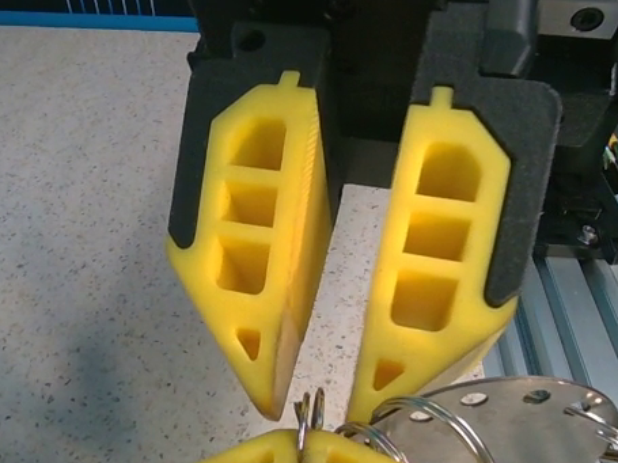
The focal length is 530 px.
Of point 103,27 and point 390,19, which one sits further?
point 103,27

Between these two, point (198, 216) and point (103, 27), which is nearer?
point (198, 216)

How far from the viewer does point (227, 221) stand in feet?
0.340

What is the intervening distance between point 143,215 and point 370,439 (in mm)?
319

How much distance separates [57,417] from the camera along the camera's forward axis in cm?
25.8

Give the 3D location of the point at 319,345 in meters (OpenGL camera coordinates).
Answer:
(0.006, -0.065, -0.296)

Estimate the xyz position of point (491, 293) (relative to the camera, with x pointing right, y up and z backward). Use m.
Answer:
(0.031, -0.011, -0.092)

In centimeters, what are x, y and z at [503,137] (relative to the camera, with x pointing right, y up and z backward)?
(3.4, 1.6, -9.6)

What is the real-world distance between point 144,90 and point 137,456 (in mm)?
377

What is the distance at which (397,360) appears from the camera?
9.4cm

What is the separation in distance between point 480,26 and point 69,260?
0.313 m

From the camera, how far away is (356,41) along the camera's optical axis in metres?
0.116

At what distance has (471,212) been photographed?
95mm

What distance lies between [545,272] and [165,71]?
1.358 ft

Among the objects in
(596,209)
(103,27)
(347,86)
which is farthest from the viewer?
(103,27)

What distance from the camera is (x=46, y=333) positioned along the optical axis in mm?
298

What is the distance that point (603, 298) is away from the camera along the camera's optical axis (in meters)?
0.328

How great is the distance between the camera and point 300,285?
4.41 inches

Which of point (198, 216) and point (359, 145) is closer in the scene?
point (198, 216)

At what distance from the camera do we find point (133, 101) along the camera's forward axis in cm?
50.3

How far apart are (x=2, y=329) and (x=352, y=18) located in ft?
0.932

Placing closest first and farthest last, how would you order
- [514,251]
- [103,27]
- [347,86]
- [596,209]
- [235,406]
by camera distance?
1. [514,251]
2. [347,86]
3. [235,406]
4. [596,209]
5. [103,27]

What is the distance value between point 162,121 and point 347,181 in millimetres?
357
